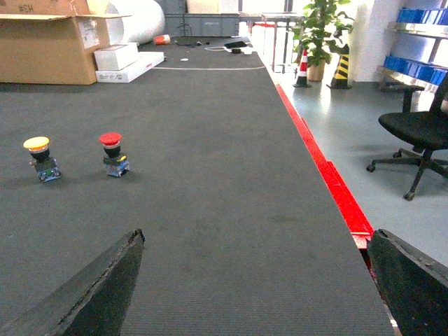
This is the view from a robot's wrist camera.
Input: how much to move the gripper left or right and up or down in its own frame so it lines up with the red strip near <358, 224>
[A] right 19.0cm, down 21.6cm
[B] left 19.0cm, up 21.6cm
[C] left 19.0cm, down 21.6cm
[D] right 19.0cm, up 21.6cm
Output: [A] right 19.0cm, down 21.6cm
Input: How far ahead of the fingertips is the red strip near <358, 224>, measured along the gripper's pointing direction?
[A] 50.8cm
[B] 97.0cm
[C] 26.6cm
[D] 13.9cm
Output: [C] 26.6cm
